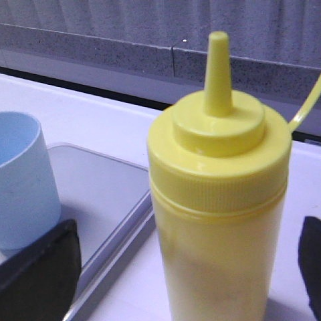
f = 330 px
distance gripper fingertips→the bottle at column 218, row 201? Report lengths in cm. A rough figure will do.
about 2 cm
